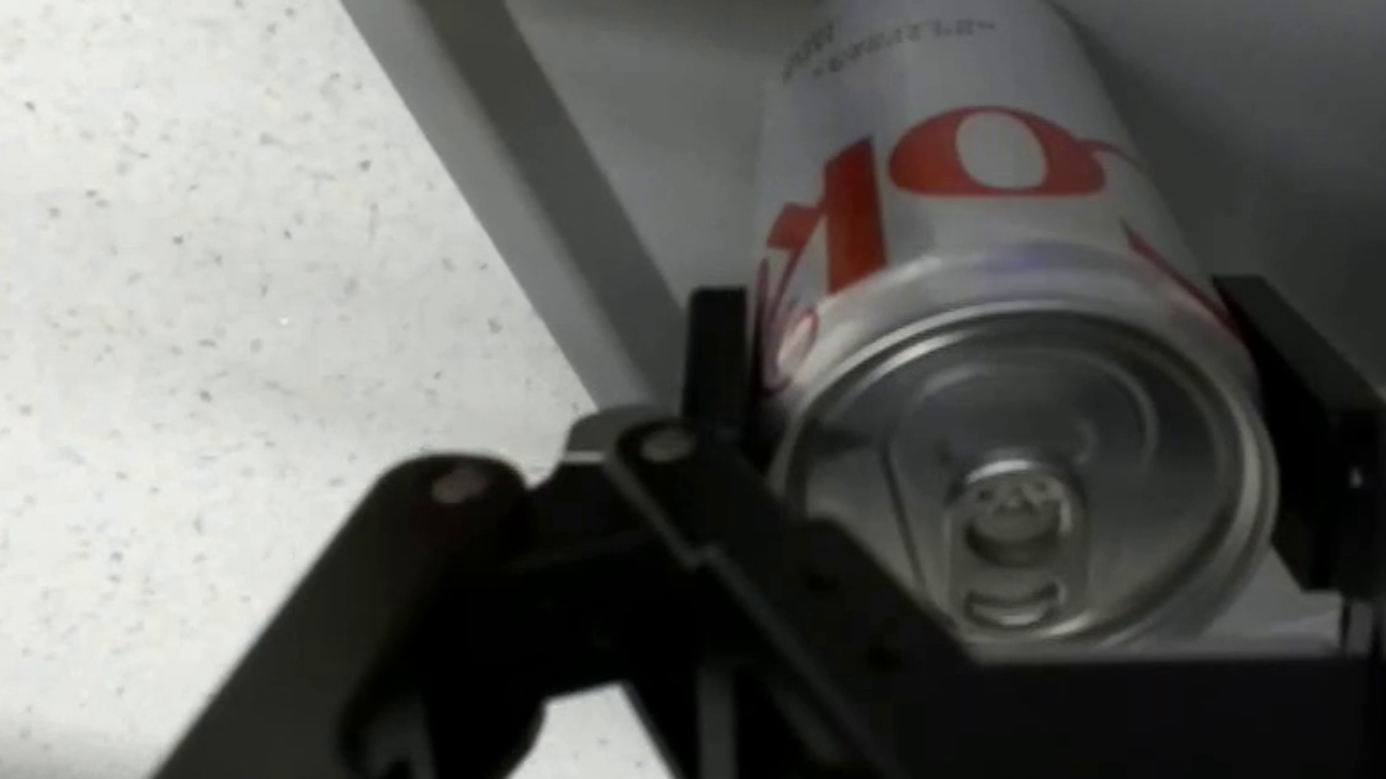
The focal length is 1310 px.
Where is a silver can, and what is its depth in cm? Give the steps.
Pixel: (1000, 352)
Opposite edges: (759, 339), (1206, 284)
Size in pixels = √((1206 − 759)² + (339 − 284)²) = 450 px
Physical size ≈ 5.0 cm
Depth = focal length × physical size / size in pixels = 1310 × 5.0 / 450 = 14.6 cm
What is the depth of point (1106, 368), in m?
0.14
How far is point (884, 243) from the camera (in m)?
0.15
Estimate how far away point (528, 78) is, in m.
0.24
